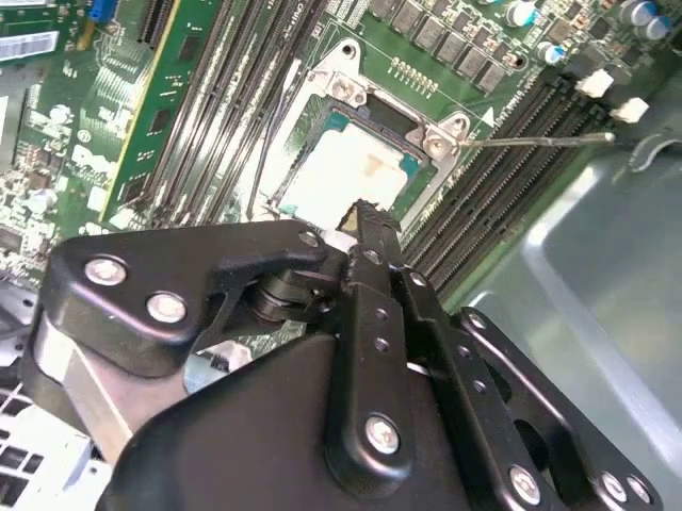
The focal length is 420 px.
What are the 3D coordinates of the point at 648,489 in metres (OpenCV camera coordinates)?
(0.063, 0.048, 0.086)

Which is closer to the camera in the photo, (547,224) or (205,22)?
(205,22)

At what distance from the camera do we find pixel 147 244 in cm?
8.0

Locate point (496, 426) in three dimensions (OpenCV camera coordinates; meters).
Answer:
(0.028, 0.031, 0.076)

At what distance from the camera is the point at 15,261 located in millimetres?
218

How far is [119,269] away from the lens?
0.07m

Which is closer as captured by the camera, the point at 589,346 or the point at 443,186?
the point at 589,346

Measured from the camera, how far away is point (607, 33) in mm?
163

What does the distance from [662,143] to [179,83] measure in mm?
188

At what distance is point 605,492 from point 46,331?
103mm

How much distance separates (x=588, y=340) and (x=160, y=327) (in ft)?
0.50

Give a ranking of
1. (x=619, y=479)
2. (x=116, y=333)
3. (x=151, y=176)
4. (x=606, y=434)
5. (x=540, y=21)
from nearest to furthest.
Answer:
(x=116, y=333) < (x=619, y=479) < (x=606, y=434) < (x=540, y=21) < (x=151, y=176)

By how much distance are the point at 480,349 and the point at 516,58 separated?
0.402ft

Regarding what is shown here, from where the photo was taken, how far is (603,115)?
170 millimetres

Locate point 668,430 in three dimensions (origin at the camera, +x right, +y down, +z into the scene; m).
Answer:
(0.096, 0.051, 0.121)

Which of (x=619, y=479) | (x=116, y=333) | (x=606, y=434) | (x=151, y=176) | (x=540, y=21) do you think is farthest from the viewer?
(x=151, y=176)

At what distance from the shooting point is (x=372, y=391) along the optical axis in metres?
0.07

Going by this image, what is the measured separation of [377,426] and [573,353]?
128 mm

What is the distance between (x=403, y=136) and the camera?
0.600 ft

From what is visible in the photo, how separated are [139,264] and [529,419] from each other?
9.3cm

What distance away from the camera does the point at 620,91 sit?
160mm

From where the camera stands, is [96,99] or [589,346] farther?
[96,99]

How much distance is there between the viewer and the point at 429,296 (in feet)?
0.41
